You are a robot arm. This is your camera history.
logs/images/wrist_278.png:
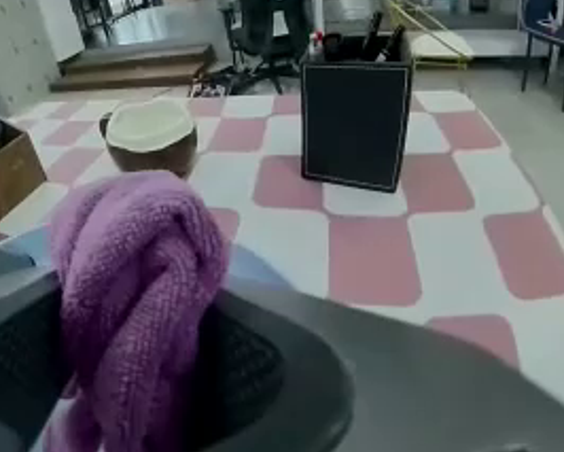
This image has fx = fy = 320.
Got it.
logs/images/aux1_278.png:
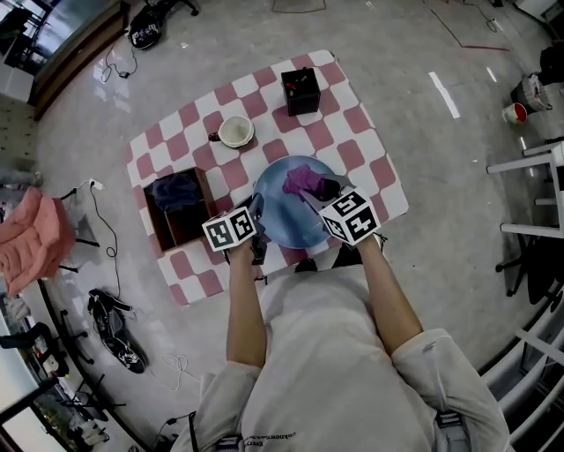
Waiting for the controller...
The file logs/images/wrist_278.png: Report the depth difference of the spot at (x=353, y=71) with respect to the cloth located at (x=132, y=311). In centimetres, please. 17.4 cm.
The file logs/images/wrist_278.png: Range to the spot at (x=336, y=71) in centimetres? 24.5 cm.
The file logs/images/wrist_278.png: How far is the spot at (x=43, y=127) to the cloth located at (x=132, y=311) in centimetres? 53.8 cm.
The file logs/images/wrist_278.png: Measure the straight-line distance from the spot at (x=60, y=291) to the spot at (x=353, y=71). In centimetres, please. 24.4 cm.
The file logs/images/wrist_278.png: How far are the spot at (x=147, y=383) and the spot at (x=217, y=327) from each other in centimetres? 2.0 cm.
